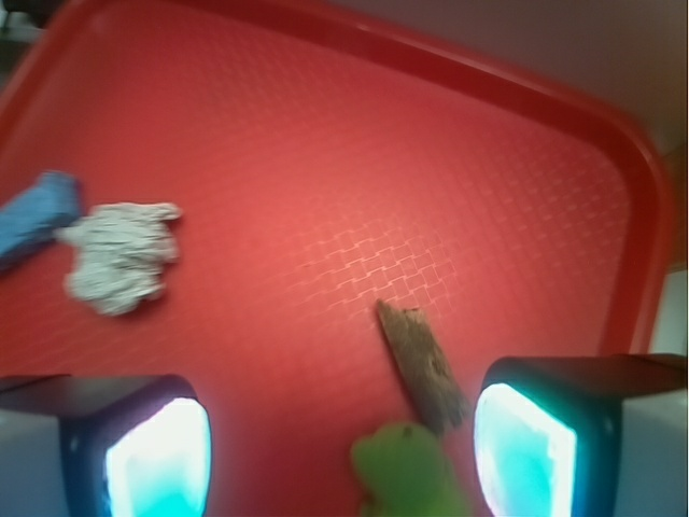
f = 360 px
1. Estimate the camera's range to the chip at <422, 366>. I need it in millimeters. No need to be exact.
166
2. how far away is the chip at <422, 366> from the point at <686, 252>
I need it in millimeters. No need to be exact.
163
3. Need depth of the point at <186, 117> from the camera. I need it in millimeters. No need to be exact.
212
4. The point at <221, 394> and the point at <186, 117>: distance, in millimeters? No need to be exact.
162
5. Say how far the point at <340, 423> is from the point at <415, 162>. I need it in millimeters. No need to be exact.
147
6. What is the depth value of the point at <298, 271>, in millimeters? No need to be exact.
190
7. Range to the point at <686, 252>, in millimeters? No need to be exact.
174
